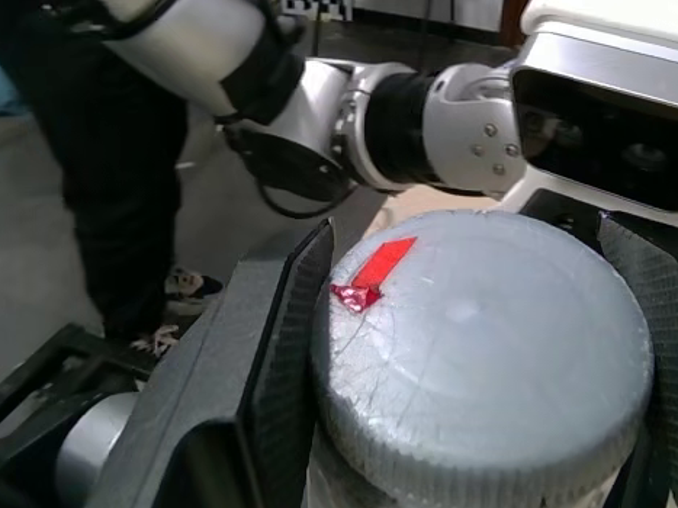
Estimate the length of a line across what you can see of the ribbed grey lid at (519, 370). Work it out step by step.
Real size ≈ 4.3 cm
Endpoints: (312, 370), (652, 370)
Size in the image = 652 - 312 = 340 px
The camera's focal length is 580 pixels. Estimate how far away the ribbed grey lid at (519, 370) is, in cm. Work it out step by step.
Depth = focal length * real size / size in the image = 580 * 4.3 / 340 = 7.3 cm
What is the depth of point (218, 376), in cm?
6.1
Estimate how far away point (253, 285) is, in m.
0.074
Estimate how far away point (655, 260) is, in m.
0.082
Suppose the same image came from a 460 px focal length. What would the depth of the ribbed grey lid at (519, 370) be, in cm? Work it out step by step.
Depth = focal length * real size / size in the image = 460 * 4.3 / 340 = 5.8 cm
